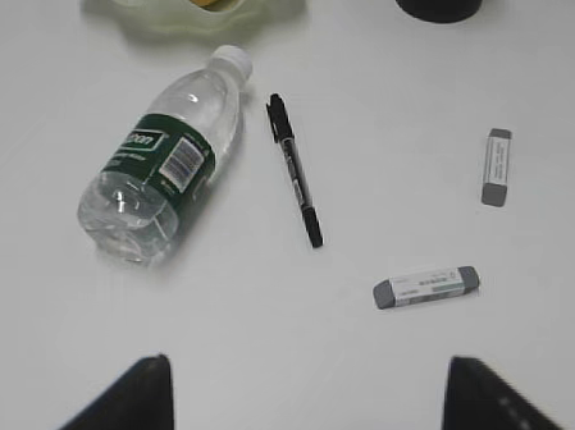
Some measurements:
Which side of the image centre is crowded by the bottle @ <161, 160>, left or right?

left

Starting at the bottle @ <161, 160> in the picture, which direction, right or left, leads horizontally to the eraser @ <427, 287>?

right

If objects are stored in an array ordered by image column, with index 0 at the left, which gets the last index: the pen @ <295, 170> or the eraser @ <427, 287>?

the eraser

